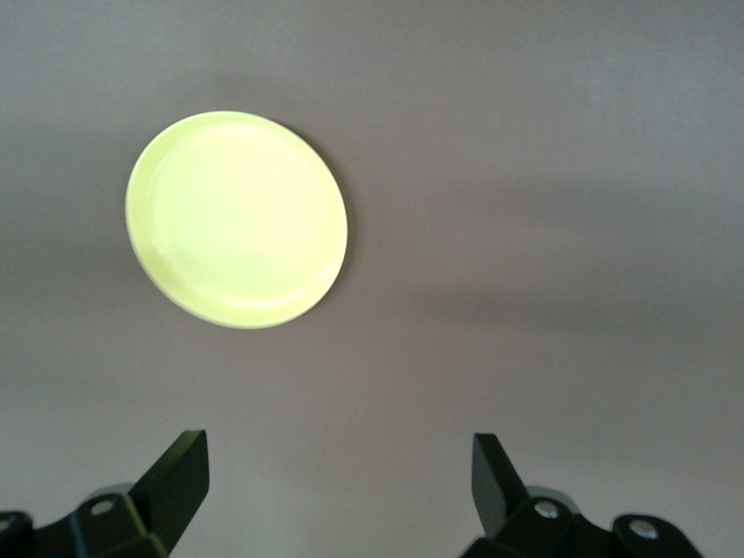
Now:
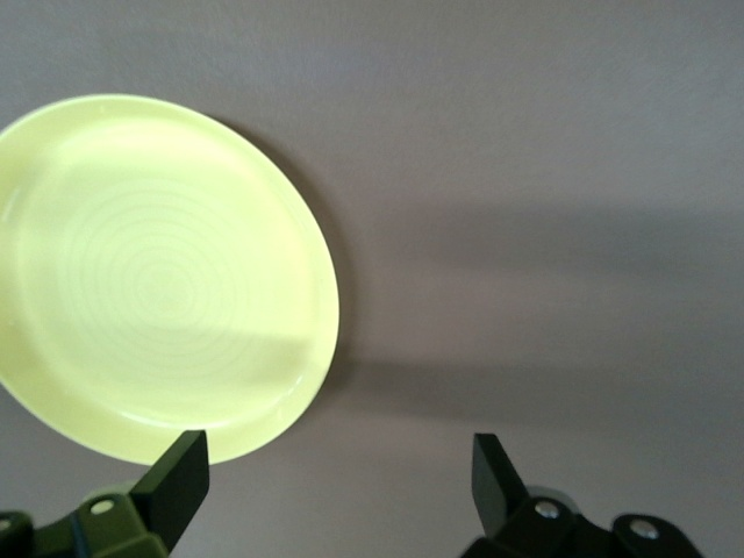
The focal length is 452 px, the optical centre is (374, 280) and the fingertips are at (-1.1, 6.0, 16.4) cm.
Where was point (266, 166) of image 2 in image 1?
[309, 152]
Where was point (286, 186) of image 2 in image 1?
[321, 165]
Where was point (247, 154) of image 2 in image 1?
[298, 145]
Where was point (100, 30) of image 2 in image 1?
[214, 72]
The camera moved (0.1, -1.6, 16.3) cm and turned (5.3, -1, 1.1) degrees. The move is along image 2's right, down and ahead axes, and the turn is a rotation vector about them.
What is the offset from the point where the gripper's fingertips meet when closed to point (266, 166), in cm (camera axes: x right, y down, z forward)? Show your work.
Same point in image 1: (309, 152)
Lens distortion: small
Without the rotation = (309, 152) rotated by (-5.3, 1, -1.1) degrees = (316, 198)
Shift in x = 316 - 266 = 50 px
Pixels from centre = 316 - 374 = -58 px
Depth = (focal length * move right - pixels from centre * move ahead) / shift = (452 * 0.1 - (-58) * 16.3) / 50 = (45.2 - (-945.4)) / 50 = 990.6 / 50 = 19.8 cm
Right of the camera = (x - centre x) * depth / focal length = (266 - 374) * 19.8 / 452 = -4.7 cm
Down from the camera = (y - centre y) * depth / focal length = (166 - 280) * 19.8 / 452 = -5.0 cm
Offset = (right, down, depth) - fingertips = (-4.7, -5.0, 19.8) - (-1.1, 6.0, 16.4) = (-3.6, -11.0, 3.4) cm
Is that point where the fingertips would close? no
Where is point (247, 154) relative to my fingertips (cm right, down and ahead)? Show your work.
Same point in image 1: (298, 145)
Lens distortion: small
Without the rotation = (298, 145) rotated by (-5.3, 1, -1.1) degrees = (306, 191)
Shift in x = 306 - 247 = 59 px
Pixels from centre = 306 - 374 = -68 px
Depth = (focal length * move right - pixels from centre * move ahead) / shift = (452 * 0.1 - (-68) * 16.3) / 59 = (45.2 - (-1108.4)) / 59 = 1153.6 / 59 = 19.6 cm
Right of the camera = (x - centre x) * depth / focal length = (247 - 374) * 19.6 / 452 = -5.5 cm
Down from the camera = (y - centre y) * depth / focal length = (154 - 280) * 19.6 / 452 = -5.5 cm
Offset = (right, down, depth) - fingertips = (-5.5, -5.5, 19.6) - (-1.1, 6.0, 16.4) = (-4.4, -11.5, 3.2) cm
Is that point where the fingertips would close? no
